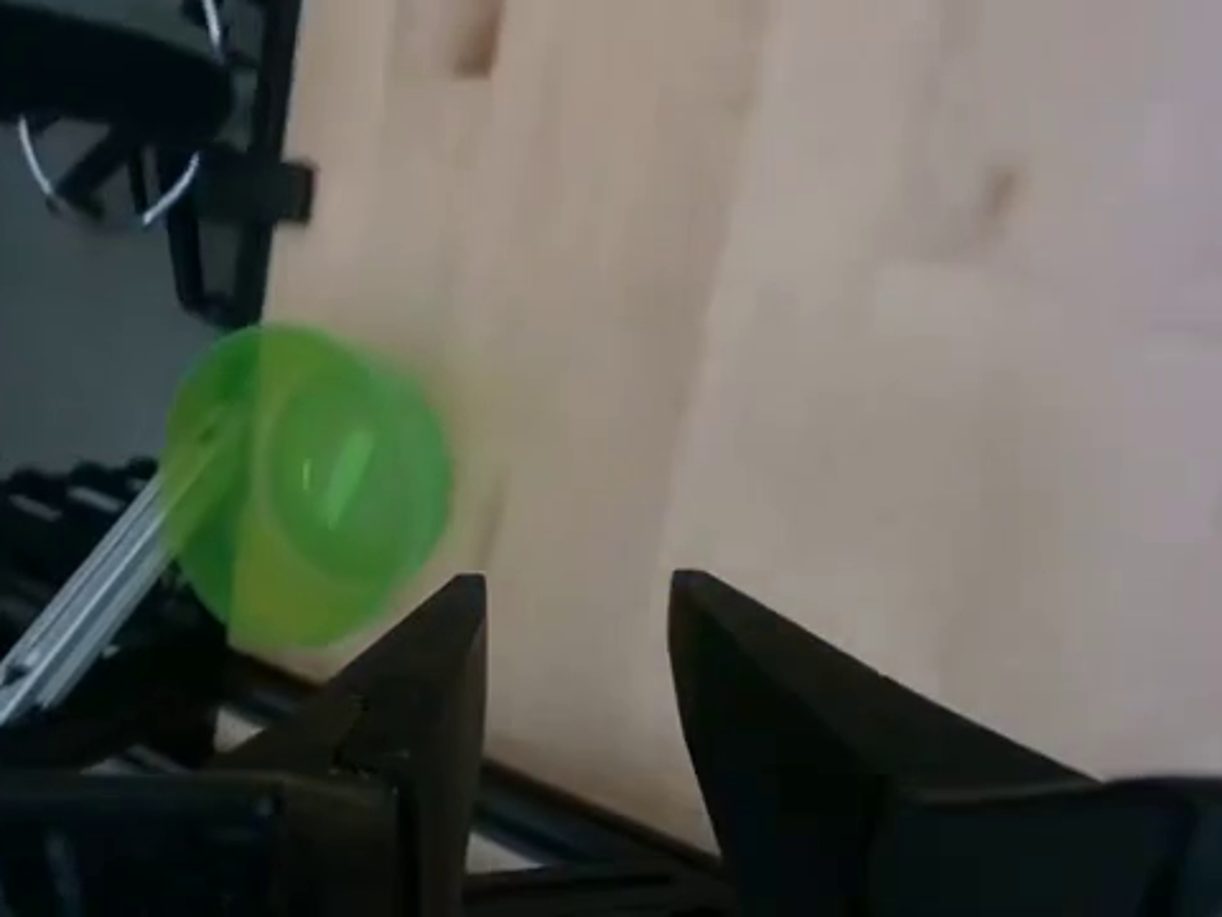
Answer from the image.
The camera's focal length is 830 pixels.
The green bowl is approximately 0.119 metres in width.
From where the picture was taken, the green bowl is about 0.341 metres away.
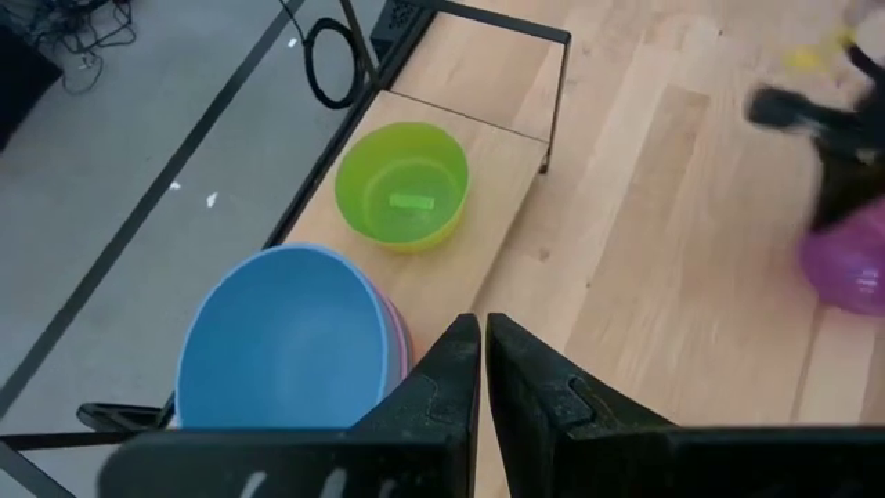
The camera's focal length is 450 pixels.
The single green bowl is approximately 0.117 metres in width.
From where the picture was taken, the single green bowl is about 0.441 metres away.
